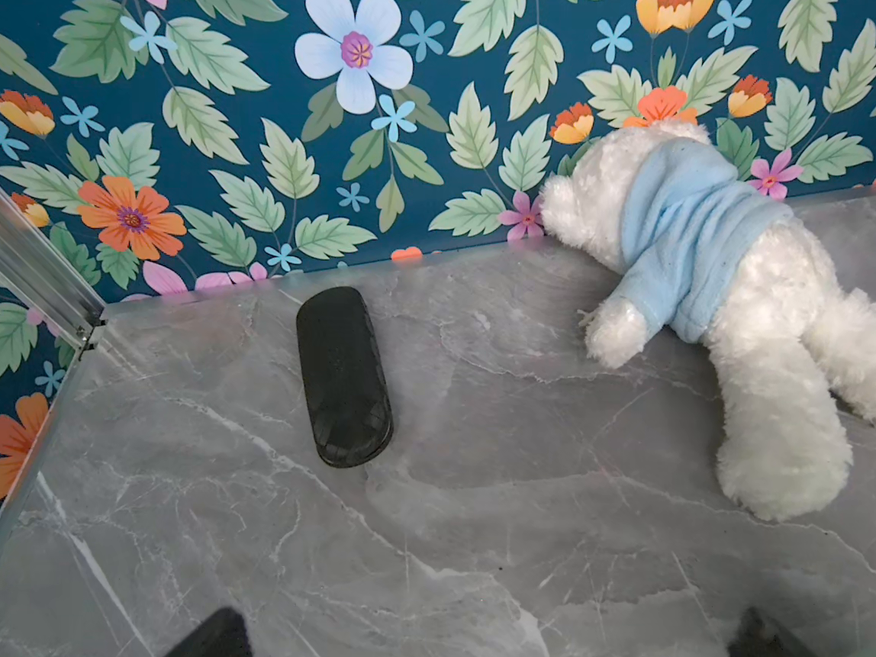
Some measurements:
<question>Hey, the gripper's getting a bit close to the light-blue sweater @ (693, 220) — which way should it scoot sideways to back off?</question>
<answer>Left.</answer>
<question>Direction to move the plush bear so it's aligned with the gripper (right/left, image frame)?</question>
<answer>Left.</answer>
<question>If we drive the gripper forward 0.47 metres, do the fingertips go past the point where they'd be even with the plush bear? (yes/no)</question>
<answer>Yes.</answer>
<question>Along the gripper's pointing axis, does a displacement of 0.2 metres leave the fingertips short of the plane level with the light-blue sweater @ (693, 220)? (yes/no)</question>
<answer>Yes.</answer>
